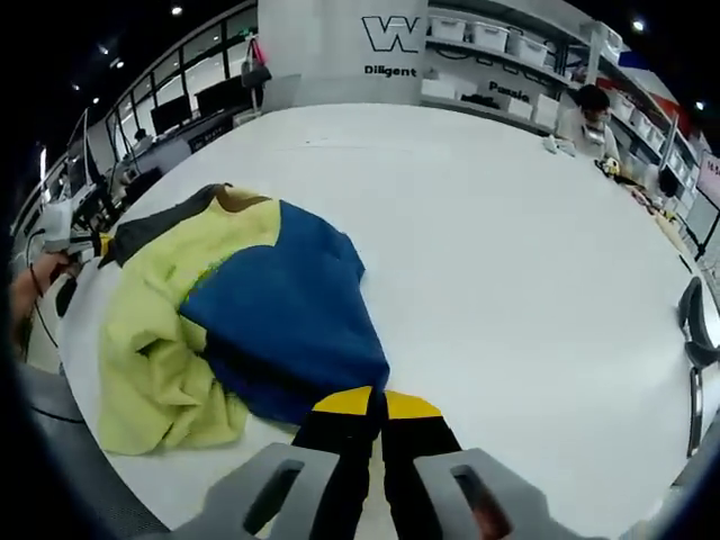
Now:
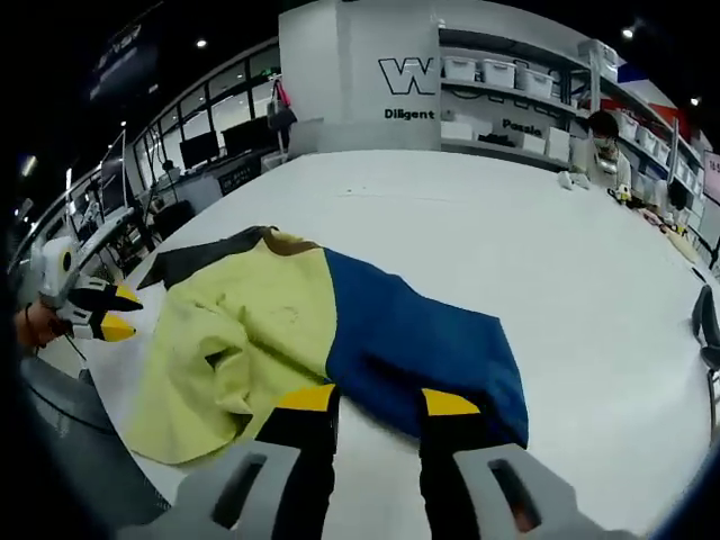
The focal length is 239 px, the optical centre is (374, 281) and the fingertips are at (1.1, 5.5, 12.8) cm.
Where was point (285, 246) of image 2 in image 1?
[237, 203]
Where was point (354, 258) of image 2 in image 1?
[310, 212]
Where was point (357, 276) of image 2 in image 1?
[309, 231]
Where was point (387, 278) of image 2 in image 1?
[337, 236]
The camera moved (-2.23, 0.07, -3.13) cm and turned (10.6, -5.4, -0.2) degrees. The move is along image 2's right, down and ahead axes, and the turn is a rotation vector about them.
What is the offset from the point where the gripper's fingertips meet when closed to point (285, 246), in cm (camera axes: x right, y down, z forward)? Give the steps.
Match in image 1: (237, 203)
Lens distortion: too large to triangulate
Estimated depth ≈ 29.9 cm
Right of the camera ≈ -11.9 cm
Down from the camera ≈ -4.7 cm
Offset = (right, down, depth) - fingertips = (-11.9, -4.7, 29.9) - (1.1, 5.5, 12.8) = (-13.0, -10.2, 17.1) cm
Between the fingers? no
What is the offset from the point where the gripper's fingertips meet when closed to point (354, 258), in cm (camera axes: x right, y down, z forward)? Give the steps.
Match in image 1: (310, 212)
Lens distortion: too large to triangulate
Estimated depth ≈ 27.3 cm
Right of the camera = (x - centre x) * depth / focal length = (354 - 374) * 27.3 / 239 = -2.3 cm
Down from the camera = (y - centre y) * depth / focal length = (258 - 281) * 27.3 / 239 = -2.6 cm
Offset = (right, down, depth) - fingertips = (-2.3, -2.6, 27.3) - (1.1, 5.5, 12.8) = (-3.4, -8.1, 14.5) cm
Between the fingers? no
